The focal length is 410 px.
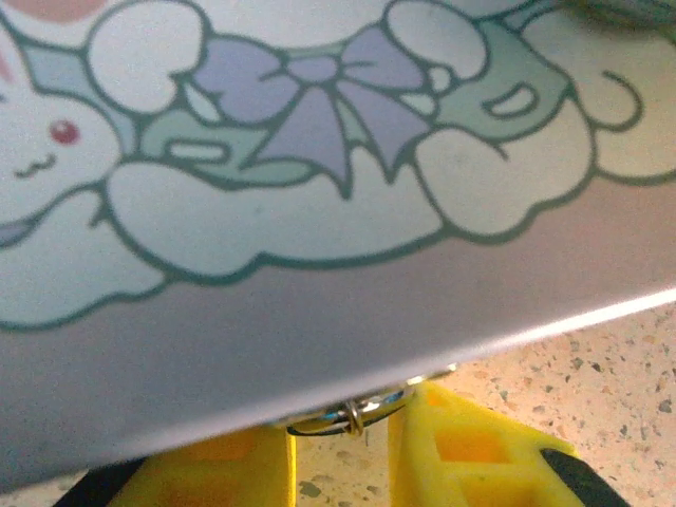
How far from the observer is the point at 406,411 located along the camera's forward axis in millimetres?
73

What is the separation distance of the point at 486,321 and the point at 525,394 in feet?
0.291

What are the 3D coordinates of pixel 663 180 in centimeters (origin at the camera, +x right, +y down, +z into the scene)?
(3.0, -0.7, 3.8)

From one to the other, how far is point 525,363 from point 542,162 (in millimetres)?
88

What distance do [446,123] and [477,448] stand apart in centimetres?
5.3

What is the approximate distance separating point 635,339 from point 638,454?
3.0 cm

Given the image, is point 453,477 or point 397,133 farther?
point 453,477

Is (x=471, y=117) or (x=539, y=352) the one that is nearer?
(x=471, y=117)

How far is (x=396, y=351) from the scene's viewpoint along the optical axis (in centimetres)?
3.2

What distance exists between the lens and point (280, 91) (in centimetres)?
3.4

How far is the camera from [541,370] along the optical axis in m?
0.109

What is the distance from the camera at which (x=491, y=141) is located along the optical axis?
0.035 meters

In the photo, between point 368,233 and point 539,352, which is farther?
point 539,352

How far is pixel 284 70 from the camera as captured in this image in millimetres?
34

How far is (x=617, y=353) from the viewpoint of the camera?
4.45 inches

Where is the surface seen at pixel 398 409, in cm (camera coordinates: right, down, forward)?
(1.1, 2.9, 7.5)

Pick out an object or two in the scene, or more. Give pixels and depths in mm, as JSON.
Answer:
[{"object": "padlock", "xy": [359, 410], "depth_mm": 69}]

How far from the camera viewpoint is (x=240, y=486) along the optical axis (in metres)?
0.057
